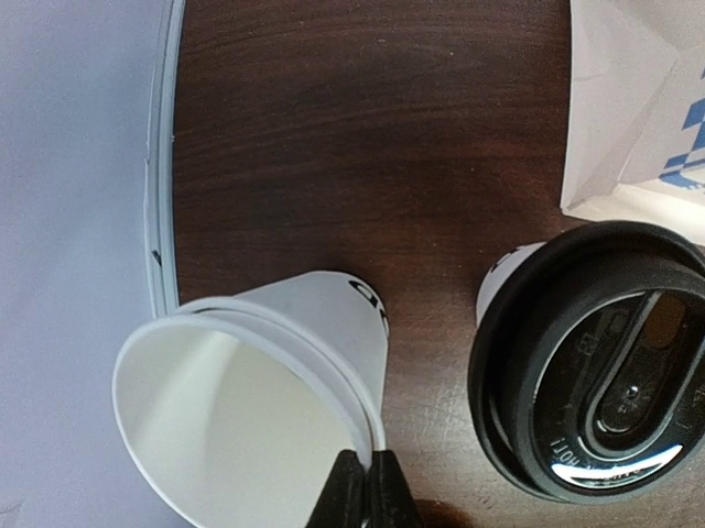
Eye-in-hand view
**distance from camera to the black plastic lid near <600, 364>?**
0.075 m

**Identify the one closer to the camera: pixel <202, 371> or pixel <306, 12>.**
pixel <202, 371>

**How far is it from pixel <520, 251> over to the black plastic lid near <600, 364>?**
0.111 m

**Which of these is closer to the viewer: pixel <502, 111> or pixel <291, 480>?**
pixel <291, 480>

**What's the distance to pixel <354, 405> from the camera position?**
0.087 m

